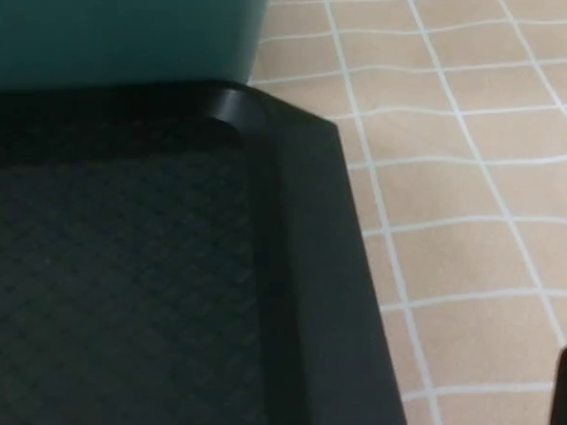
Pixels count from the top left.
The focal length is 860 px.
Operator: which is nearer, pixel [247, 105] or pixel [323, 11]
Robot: Pixel [247, 105] sits closer.
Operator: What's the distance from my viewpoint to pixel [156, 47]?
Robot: Pixel [156, 47] sits about 0.402 m away.
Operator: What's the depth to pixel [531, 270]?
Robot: It's roughly 0.330 m from the lens.
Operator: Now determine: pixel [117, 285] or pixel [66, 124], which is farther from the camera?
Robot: My answer is pixel [66, 124].
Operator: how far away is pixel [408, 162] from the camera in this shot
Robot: I'd estimate 0.386 m.
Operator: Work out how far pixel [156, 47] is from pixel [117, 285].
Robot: 0.128 m or so.
